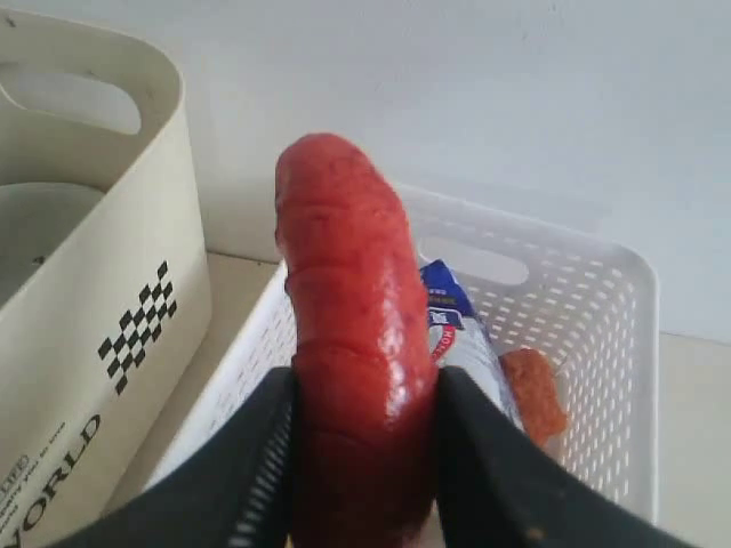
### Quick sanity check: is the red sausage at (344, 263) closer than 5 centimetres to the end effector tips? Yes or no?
Yes.

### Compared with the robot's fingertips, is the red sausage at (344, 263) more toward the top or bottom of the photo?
Top.

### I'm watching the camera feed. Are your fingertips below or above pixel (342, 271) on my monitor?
Below.

